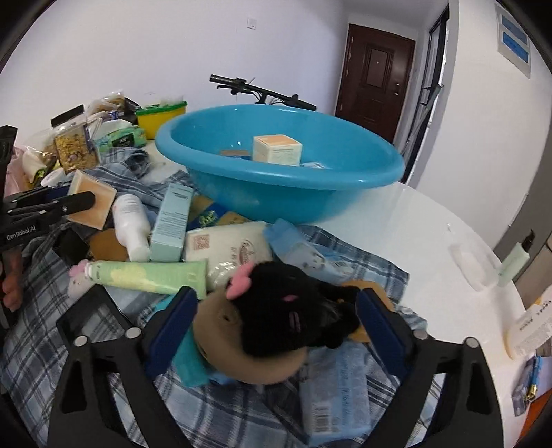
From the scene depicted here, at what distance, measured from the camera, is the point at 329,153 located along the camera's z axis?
1.213 ft

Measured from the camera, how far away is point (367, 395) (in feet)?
0.326

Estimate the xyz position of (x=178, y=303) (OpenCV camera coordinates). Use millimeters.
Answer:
(-43, 33, 84)

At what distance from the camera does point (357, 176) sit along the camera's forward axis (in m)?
0.161

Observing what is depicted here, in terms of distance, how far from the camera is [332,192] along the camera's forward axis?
7.47 inches

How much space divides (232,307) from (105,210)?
0.184 m

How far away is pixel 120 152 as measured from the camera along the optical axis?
1.068ft

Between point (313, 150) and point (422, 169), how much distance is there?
1240 mm

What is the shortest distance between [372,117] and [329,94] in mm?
1000

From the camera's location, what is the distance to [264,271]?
0.408 feet

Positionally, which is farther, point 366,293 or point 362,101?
point 362,101

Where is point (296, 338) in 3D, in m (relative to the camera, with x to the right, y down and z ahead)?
(0.011, 0.057, 0.101)

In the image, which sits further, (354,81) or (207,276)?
(354,81)

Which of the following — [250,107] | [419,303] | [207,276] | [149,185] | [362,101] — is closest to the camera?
[207,276]

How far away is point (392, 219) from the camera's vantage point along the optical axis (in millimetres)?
293

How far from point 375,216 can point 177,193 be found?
0.266 metres

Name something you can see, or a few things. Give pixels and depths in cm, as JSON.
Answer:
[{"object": "black plush toy", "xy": [290, 310], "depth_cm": 10.5}, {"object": "box", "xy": [103, 205], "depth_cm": 17.3}, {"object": "white bottle", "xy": [133, 224], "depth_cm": 16.7}, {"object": "white pouch", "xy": [231, 245], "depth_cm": 17.0}, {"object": "teal carton", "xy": [173, 219], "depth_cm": 16.8}, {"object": "green tube", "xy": [148, 276], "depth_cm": 14.1}]

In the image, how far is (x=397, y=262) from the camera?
22.7 cm
